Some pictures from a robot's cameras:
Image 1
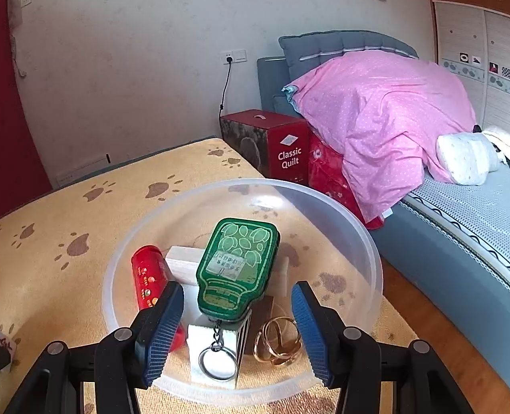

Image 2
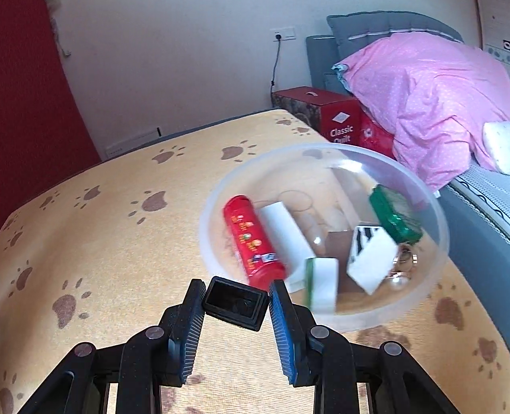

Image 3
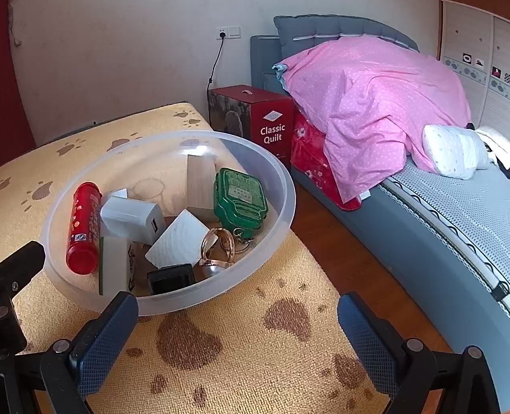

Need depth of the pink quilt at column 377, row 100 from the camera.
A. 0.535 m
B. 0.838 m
B
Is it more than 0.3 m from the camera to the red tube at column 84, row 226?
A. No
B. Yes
A
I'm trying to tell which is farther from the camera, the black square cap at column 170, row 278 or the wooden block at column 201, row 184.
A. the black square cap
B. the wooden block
B
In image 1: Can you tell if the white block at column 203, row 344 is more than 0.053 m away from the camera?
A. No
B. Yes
B
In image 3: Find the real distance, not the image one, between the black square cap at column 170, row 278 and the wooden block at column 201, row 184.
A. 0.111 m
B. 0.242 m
A
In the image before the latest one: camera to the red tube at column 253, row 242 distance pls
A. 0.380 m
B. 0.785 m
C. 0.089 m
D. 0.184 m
D
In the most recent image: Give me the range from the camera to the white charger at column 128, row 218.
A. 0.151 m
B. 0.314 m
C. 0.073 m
A
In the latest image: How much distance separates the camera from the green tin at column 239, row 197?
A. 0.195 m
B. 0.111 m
A
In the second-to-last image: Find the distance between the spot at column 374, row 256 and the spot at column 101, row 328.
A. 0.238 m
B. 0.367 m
A
